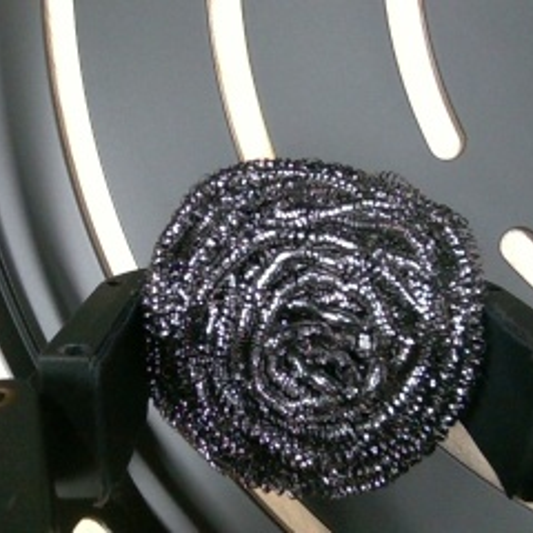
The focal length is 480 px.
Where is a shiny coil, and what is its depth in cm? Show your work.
Pixel: (316, 287)
Opposite edges: (147, 328), (480, 328)
Span in pixels = 480 - 147 = 333 px
Actual span: about 4.8 cm
Depth = focal length * actual span / span in pixels = 480 * 4.8 / 333 = 6.9 cm
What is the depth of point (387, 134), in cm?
11.0
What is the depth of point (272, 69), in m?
0.112
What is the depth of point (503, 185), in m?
0.108
